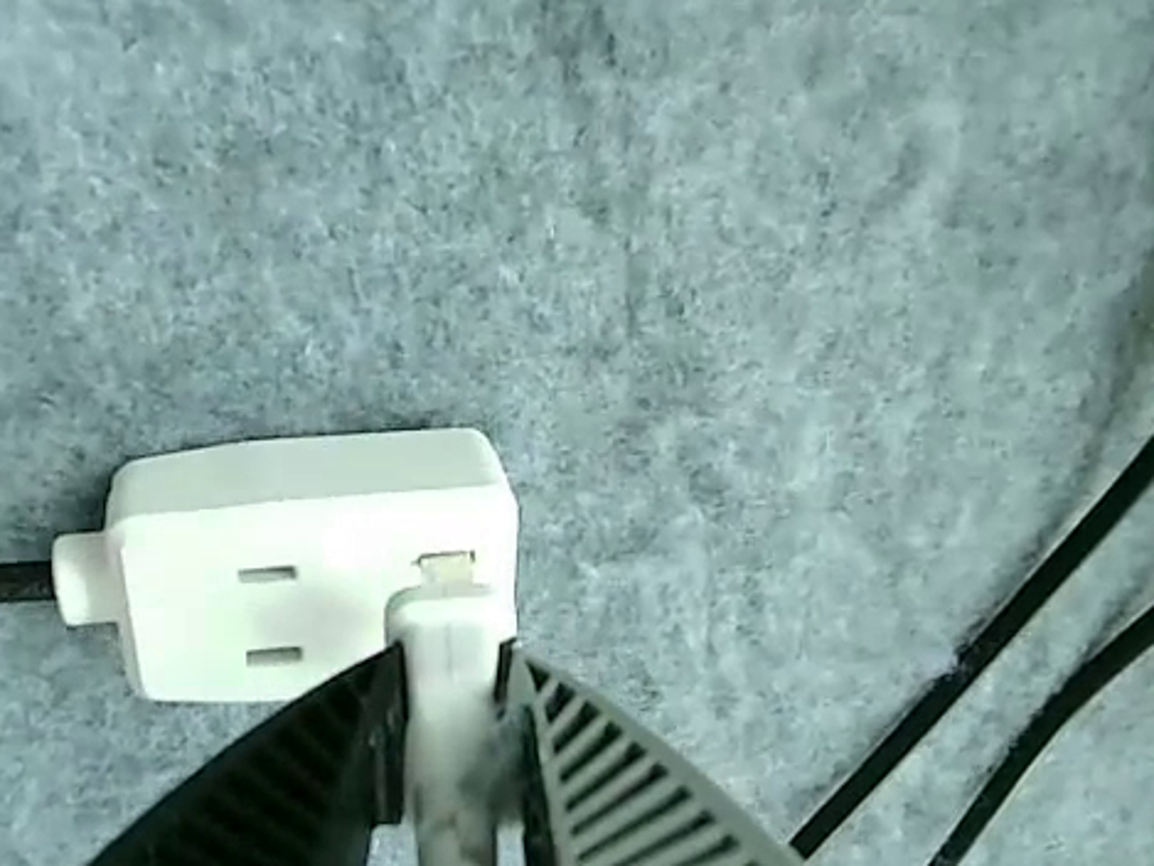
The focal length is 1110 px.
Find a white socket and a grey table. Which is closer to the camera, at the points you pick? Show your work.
White socket: at (262, 517), depth ≈ 13.2 cm
Grey table: at (800, 234), depth ≈ 15.4 cm
Depths: 13.2 < 15.4
Answer: white socket
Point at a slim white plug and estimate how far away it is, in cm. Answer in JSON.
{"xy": [451, 788], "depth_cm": 12.1}
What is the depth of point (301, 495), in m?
0.134
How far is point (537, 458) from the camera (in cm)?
15.9
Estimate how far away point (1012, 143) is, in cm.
15.8
